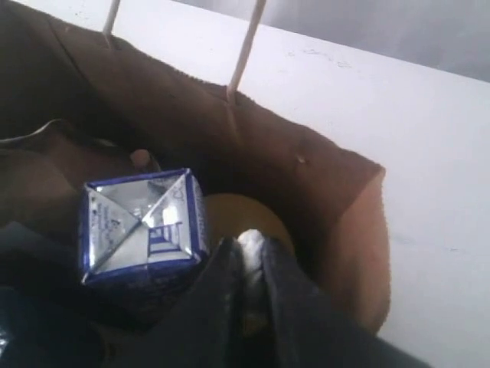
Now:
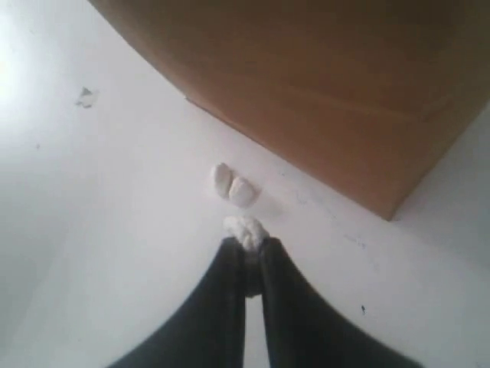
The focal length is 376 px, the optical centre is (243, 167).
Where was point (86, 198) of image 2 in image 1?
out of view
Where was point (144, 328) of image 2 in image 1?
out of view
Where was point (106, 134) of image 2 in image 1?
out of view
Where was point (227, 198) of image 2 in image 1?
out of view
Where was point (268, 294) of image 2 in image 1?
on the gripper
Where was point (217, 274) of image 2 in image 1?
on the gripper
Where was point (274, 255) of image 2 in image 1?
on the gripper
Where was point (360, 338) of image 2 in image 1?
on the gripper
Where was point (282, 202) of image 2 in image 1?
out of view
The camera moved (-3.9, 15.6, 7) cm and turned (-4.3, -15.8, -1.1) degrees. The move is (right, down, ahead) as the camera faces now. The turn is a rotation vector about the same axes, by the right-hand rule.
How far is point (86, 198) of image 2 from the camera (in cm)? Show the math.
Same point in image 1: out of view, so can't triangulate
Depth by eye: about 34.7 cm
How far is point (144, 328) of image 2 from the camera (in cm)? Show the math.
Same point in image 1: out of view, so can't triangulate
Depth by eye: about 29.0 cm
